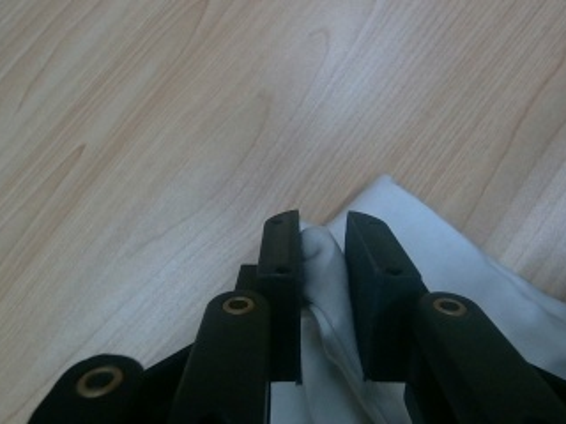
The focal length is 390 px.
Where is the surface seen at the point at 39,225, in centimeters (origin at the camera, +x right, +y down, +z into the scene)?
(-11.7, 0.6, 18.5)

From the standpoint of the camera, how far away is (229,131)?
0.589ft

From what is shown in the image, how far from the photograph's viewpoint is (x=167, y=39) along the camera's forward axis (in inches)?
7.75

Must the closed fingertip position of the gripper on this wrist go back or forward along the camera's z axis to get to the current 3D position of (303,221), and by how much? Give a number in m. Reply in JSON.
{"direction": "forward", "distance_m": 0.048}

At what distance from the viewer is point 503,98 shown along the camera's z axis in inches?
6.39

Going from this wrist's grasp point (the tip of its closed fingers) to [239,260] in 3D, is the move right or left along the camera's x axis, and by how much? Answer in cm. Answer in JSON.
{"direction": "left", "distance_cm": 2.8}

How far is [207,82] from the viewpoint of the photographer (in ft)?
0.615

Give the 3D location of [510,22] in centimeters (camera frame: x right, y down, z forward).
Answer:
(10.2, -8.5, 17.0)

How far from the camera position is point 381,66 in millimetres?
175

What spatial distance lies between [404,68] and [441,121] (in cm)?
3.0

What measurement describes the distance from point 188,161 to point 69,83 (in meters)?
0.083

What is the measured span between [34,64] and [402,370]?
23.4 centimetres

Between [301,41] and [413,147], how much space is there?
0.074 m

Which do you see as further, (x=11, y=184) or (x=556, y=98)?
(x=11, y=184)

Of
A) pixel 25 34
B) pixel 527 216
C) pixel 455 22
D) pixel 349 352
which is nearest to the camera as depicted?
pixel 349 352

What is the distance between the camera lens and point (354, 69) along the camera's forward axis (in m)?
0.176

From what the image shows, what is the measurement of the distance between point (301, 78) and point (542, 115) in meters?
0.104

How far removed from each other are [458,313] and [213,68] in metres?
0.164

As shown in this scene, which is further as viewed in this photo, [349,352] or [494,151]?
[494,151]

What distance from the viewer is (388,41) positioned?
0.177 meters

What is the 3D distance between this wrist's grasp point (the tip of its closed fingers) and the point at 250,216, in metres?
0.061

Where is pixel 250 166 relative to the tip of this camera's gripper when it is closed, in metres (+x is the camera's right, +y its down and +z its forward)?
(-0.025, -0.028, 0.060)

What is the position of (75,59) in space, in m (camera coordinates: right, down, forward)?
(-0.111, -0.081, 0.204)

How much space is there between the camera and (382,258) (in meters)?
0.080

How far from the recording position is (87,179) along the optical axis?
0.186m

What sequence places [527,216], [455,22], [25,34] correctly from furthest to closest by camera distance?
[25,34] → [455,22] → [527,216]

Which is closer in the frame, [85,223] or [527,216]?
[527,216]
